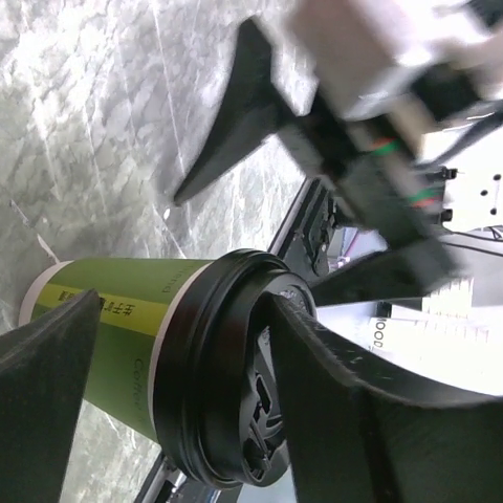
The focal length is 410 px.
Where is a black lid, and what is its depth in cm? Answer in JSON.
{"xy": [218, 424], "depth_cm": 12.4}
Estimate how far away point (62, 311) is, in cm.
12.0
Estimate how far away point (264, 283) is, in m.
0.143
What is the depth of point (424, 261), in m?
0.155
